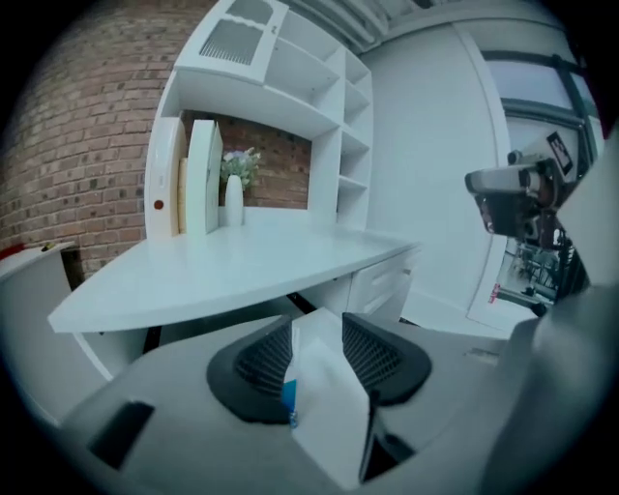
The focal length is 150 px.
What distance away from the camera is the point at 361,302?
11.73 inches

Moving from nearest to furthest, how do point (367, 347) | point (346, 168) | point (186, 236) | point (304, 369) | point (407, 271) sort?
point (367, 347)
point (304, 369)
point (186, 236)
point (407, 271)
point (346, 168)

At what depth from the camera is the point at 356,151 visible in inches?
32.03

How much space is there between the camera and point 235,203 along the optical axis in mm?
542

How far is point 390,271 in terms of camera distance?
1.147ft

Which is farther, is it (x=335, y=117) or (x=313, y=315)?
(x=335, y=117)

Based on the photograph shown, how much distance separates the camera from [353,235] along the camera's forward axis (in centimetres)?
49.7

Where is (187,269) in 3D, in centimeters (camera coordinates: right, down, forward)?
(-16.0, 3.0, 15.1)

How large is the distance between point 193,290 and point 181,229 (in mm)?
377

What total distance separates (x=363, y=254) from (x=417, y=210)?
2.914 feet

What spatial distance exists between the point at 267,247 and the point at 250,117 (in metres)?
0.676

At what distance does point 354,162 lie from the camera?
85.2 cm

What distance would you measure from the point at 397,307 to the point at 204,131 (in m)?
0.997

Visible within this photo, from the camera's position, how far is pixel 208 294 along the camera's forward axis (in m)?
0.111

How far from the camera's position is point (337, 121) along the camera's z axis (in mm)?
560

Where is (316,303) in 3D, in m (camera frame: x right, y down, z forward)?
(0.010, 0.145, 0.357)

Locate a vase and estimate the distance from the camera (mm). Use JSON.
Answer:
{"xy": [234, 198], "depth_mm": 535}

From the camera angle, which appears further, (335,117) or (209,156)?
(335,117)
